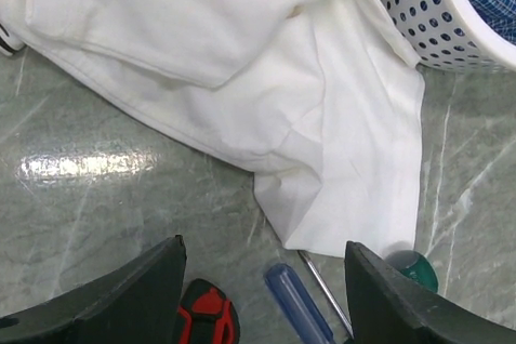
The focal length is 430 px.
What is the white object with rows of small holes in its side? A plastic basket
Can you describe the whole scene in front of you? A white cloth is spread over a grey-green marbled surface, with part of a white perforated basket in the top right corner. Near my dark gripper fingers are a red and black object, a blue handle-like object, a thin metal rod and a rounded green object.
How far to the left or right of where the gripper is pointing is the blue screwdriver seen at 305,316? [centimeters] right by 2.1 cm
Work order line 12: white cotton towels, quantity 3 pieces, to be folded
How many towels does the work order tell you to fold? 3 pieces
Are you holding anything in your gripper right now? No, my gripper is open and doesn't appear to be holding anything.
